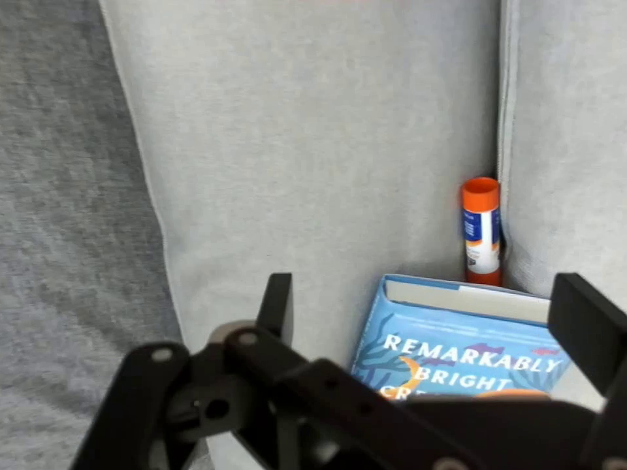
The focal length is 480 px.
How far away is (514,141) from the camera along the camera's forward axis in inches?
12.72

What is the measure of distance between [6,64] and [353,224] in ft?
1.060

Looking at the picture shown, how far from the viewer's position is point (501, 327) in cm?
34.5

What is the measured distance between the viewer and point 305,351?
38.6 centimetres

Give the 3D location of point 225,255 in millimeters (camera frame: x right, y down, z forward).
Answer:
(-65, 15, 358)

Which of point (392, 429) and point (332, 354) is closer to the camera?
point (392, 429)

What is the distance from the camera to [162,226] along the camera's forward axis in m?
0.381

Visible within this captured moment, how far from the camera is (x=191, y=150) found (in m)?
0.319

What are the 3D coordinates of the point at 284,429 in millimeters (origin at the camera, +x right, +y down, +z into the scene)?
(-6, 39, 96)

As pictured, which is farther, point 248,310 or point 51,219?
point 51,219

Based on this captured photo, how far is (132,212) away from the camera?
1.699ft

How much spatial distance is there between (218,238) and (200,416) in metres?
0.244

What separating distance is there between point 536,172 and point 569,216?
0.038 meters

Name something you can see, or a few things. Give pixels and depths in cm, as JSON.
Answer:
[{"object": "book", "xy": [467, 358], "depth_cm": 35.9}, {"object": "bed", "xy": [29, 228], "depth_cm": 51.4}, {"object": "glue stick", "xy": [482, 228], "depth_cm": 37.4}]

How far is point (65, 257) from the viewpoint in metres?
0.537

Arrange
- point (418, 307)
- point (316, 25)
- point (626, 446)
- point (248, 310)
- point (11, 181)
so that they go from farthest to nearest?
1. point (11, 181)
2. point (248, 310)
3. point (418, 307)
4. point (316, 25)
5. point (626, 446)

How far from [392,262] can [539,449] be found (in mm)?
290

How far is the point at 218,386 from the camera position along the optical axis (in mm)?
112
